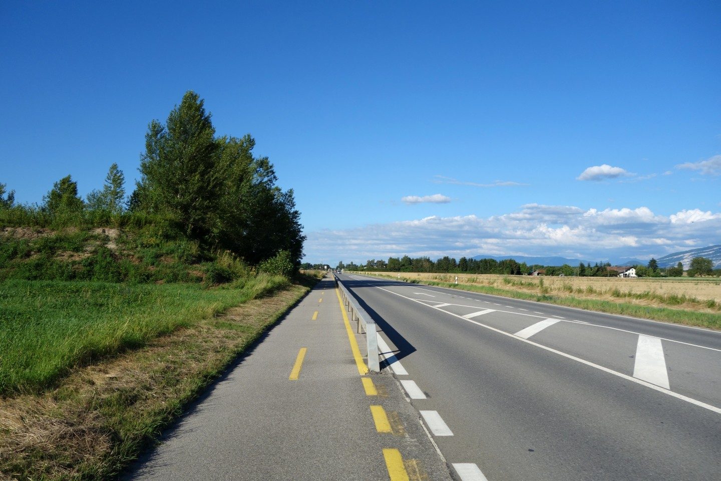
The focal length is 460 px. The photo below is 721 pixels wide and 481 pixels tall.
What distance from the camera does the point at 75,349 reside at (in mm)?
6629

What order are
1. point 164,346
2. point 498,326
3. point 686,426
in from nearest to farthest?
point 686,426 < point 164,346 < point 498,326

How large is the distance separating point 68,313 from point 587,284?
37.1 metres

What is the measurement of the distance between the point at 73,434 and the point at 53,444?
0.22 m

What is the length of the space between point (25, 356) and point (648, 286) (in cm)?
5028

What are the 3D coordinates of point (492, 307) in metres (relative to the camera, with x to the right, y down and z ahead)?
(5.92, 3.02, 20.44)

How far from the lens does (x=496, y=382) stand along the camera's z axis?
22.8ft

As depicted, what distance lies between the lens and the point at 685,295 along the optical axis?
25516mm

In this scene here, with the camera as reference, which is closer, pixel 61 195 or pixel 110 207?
pixel 110 207

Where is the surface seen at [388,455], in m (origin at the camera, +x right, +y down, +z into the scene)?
(0.26, 1.98, 4.20)

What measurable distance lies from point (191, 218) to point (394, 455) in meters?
29.4

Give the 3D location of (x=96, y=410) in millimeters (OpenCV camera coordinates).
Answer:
(-2940, 1890, 5078)

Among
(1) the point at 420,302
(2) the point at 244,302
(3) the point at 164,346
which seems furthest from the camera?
(1) the point at 420,302

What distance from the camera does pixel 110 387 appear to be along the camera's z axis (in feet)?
19.2

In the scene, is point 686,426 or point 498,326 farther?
point 498,326

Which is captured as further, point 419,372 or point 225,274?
point 225,274

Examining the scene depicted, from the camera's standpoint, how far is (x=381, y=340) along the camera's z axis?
1088 centimetres

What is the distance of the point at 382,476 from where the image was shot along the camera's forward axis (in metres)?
3.76

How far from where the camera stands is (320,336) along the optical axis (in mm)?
11594

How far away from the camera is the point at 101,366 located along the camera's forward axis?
22.1 ft

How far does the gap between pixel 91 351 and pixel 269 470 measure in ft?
15.2

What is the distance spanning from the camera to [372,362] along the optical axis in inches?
302

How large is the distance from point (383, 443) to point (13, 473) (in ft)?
10.1
